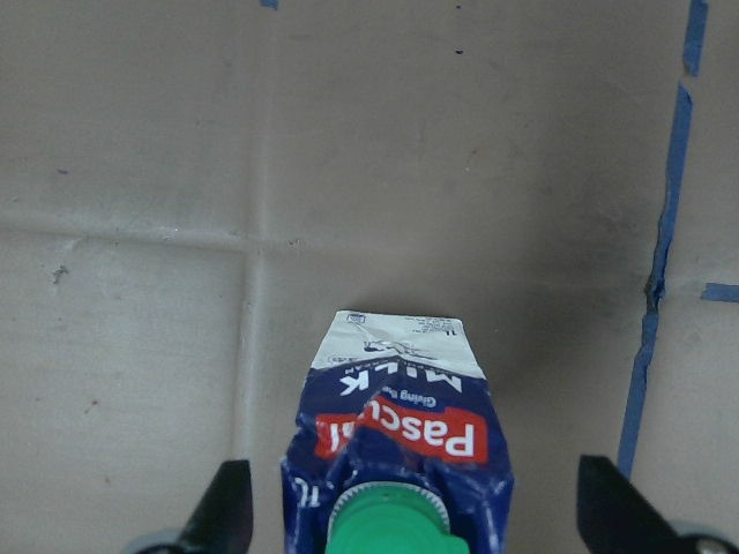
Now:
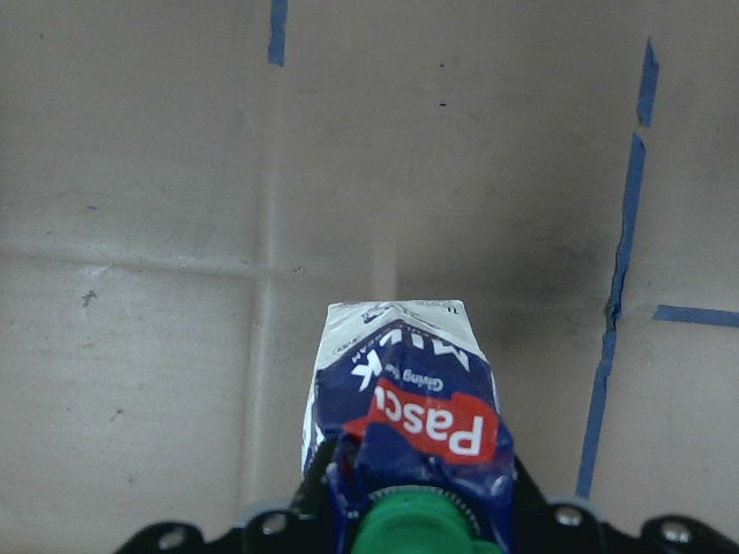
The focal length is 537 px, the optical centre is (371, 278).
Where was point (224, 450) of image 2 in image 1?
[211, 447]
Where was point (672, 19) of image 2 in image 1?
out of view
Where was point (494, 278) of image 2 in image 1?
[518, 252]
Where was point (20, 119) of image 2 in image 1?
out of view
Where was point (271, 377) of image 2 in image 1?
[264, 365]
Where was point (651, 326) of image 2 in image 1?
[699, 307]
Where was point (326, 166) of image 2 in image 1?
[326, 124]
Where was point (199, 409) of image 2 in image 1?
[183, 400]
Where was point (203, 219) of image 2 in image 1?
[188, 185]
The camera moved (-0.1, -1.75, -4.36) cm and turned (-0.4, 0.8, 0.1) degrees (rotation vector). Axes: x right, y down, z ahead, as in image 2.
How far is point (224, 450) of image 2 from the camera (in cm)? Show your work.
In image 1: (211, 447)
Lens distortion: small
With the camera's turn undone = (211, 447) rotated by (0.4, -0.8, -0.1) degrees = (203, 444)
Parallax in x = 203 - 224 = -21 px
Pixels from centre = 203 - 371 = -168 px
Depth = (focal length · move right - pixels from centre · move ahead) / parallax = (537 · (-0.1) - (-168) · (-4.36)) / (-21) = (-53.7 - 732.48) / (-21) = -786.18 / (-21) = 37.4 cm
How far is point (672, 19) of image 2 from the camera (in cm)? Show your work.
In image 1: out of view, so can't triangulate
Depth by eye ≈ 33.3 cm
